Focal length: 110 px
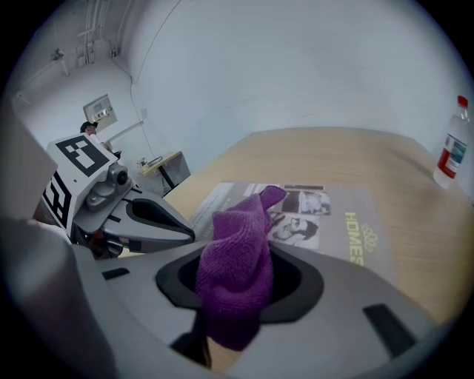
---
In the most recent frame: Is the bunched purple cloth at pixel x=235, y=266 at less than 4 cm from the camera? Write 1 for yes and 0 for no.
0
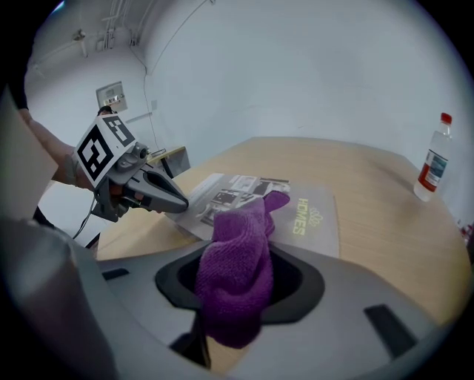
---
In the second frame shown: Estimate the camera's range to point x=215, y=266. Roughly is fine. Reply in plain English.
I'd estimate 6 cm.
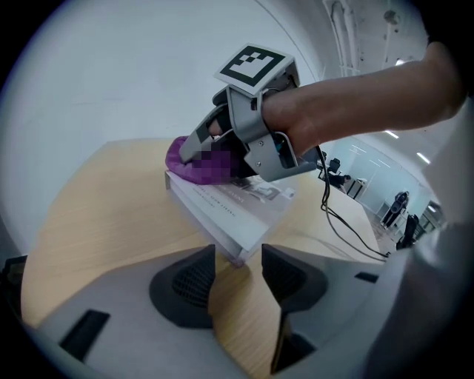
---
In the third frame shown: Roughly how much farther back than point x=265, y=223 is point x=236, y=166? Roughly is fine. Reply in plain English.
Roughly 6 cm farther from the camera.
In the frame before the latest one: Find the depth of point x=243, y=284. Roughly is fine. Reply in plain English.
It's about 6 cm away.
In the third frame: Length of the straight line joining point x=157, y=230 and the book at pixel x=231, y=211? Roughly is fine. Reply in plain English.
I'd say 9 cm.
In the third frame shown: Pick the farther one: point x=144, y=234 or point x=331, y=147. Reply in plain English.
Point x=331, y=147 is farther.
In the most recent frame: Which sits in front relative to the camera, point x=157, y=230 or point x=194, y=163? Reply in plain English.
Going with point x=157, y=230.
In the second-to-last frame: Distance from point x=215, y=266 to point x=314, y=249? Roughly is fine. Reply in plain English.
12 cm or so.
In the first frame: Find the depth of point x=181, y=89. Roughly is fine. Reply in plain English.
The camera is 81 cm from point x=181, y=89.
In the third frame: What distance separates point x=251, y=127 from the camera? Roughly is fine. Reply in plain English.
Point x=251, y=127 sits about 11 cm away.
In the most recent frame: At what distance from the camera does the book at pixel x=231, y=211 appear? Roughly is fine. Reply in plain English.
12 cm from the camera.
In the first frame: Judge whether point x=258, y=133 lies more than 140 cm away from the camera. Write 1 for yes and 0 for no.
0
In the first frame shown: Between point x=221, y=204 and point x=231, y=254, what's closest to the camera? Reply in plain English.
Closer: point x=231, y=254
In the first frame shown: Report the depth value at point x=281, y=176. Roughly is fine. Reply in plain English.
Its depth is about 26 cm.
